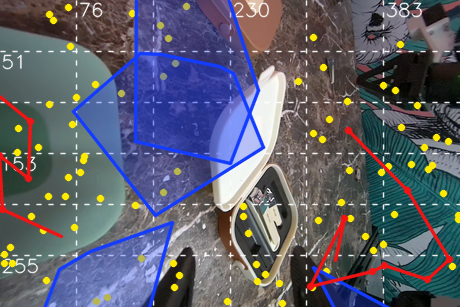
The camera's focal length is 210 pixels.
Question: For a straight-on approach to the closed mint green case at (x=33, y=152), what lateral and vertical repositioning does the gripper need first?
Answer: Left by 0.101 m, up by 0.038 m.

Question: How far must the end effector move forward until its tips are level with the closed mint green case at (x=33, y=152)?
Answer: 0.024 m.

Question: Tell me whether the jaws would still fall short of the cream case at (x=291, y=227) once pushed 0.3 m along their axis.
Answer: Nope.

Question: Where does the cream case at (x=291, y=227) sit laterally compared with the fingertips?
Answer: Right by 0.069 m.

